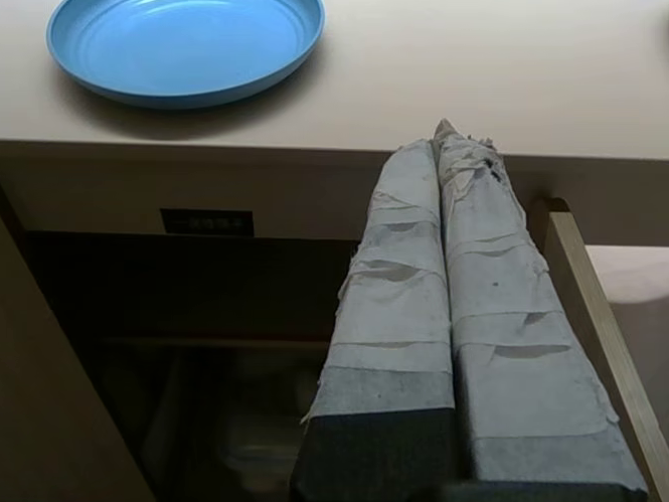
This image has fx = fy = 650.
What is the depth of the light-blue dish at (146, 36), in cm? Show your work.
Actual span ≈ 19.6 cm
Endpoints: (49, 46), (324, 19)
Apparent span = √((324 - 49)² + (46 - 19)²) = 276 px
Depth = focal length × actual span / apparent span = 650 × 19.6 / 276 = 46.2 cm
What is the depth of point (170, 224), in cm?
48.3
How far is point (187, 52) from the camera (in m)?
0.48
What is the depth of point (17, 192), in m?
0.45
